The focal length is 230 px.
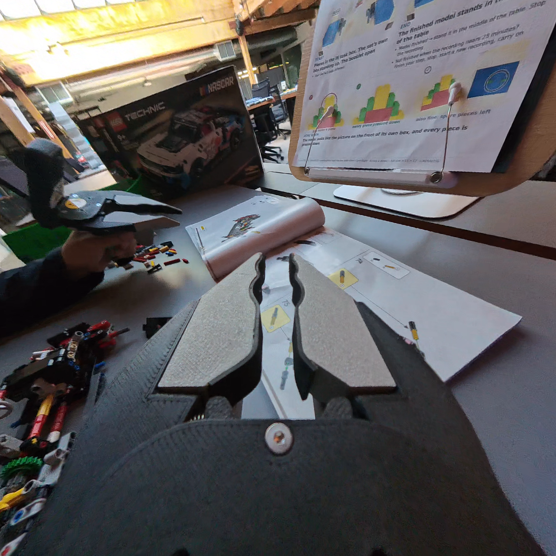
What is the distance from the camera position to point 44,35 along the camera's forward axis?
4541mm

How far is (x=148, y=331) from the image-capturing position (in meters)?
0.284

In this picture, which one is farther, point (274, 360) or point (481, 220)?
point (481, 220)

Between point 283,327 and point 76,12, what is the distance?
7974mm

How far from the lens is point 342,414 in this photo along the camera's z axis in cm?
5.7

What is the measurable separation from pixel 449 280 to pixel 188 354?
0.850ft

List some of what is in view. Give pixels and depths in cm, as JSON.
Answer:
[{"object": "printed sheet", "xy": [421, 99], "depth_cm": 26.5}, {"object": "big open instruction booklet", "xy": [391, 301], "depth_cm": 23.0}, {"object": "wooden paper stand", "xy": [391, 177], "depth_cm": 28.1}, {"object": "grey worktop", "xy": [496, 436], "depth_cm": 13.8}, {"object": "half-built model", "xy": [51, 391], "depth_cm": 22.2}, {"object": "toy car box", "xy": [180, 132], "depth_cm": 66.8}]

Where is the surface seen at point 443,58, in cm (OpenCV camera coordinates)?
(17.5, -23.2, 24.7)

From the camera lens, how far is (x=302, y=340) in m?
0.078

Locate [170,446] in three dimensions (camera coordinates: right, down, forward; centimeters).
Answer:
(-2.2, 3.5, 4.8)

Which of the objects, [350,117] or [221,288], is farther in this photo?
[350,117]

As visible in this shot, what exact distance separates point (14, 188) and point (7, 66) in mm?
6589

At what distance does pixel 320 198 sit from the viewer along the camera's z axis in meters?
0.483

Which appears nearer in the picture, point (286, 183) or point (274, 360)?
point (274, 360)

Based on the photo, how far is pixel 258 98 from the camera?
11.144 ft

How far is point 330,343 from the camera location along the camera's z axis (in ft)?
0.252

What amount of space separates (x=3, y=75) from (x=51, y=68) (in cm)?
81.6

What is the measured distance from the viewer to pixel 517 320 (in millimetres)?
182
